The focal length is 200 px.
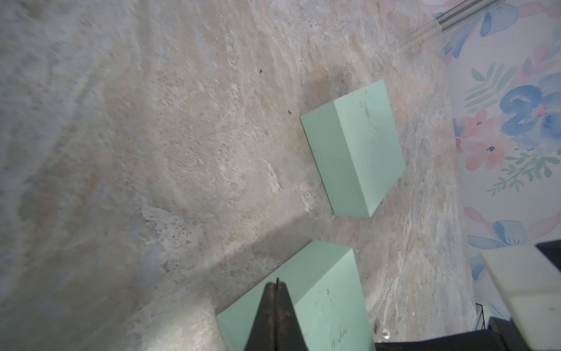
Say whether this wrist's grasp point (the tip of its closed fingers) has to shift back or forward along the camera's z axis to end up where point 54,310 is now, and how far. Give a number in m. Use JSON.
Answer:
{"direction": "back", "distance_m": 0.017}

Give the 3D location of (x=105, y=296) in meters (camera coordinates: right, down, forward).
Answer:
(-0.076, 0.049, 0.087)

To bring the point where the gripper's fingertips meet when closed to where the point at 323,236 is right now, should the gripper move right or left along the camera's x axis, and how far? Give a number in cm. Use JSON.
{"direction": "right", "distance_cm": 4.2}

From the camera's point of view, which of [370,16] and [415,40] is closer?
[370,16]

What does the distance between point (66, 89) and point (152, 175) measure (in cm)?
4.8

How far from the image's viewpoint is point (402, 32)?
343mm

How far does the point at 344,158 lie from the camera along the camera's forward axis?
0.511 feet

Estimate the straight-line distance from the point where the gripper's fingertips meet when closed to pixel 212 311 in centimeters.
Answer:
4.6

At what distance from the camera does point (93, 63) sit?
0.302 ft

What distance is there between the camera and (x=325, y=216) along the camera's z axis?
0.179 meters

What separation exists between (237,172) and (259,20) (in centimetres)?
11.5

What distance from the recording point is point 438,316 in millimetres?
334

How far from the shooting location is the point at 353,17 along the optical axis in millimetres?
243

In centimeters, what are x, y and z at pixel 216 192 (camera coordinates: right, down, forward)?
(-3.7, 0.8, 12.0)

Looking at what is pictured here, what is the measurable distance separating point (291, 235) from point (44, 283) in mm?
127

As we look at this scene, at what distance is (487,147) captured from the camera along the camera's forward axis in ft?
1.623

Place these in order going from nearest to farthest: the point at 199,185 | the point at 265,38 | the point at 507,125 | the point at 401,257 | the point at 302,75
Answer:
the point at 199,185 → the point at 265,38 → the point at 302,75 → the point at 401,257 → the point at 507,125

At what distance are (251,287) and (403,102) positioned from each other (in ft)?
1.129

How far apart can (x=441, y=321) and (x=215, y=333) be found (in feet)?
1.378

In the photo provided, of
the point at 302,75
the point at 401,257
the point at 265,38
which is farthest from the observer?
the point at 401,257

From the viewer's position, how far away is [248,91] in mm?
141

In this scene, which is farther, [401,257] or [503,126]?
[503,126]

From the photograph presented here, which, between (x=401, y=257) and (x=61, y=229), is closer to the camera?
(x=61, y=229)

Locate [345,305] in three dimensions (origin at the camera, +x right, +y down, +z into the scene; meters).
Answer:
(0.045, 0.077, 0.127)

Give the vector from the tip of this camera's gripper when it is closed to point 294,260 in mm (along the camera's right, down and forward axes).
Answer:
(13, 6, 48)

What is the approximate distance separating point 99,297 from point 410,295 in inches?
13.66

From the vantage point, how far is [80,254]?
0.084m
